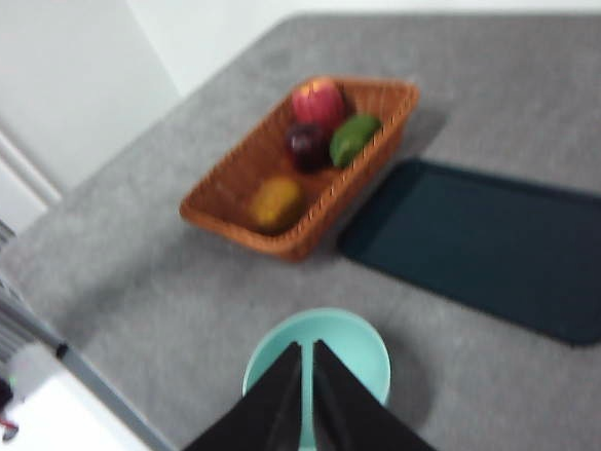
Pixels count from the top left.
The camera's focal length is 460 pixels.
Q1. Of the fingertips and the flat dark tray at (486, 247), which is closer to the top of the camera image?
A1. The flat dark tray at (486, 247) is nearer the top of the camera image than the fingertips.

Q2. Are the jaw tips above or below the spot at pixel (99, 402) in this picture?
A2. The jaw tips appear above the spot at pixel (99, 402) in the picture.

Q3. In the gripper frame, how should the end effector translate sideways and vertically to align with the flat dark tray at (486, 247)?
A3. You'd move 17.6 centimetres to the right and 9.3 centimetres down.

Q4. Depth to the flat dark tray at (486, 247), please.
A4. 45.2 centimetres or so.

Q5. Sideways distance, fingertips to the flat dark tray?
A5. About 17.6 centimetres to the right, I think.

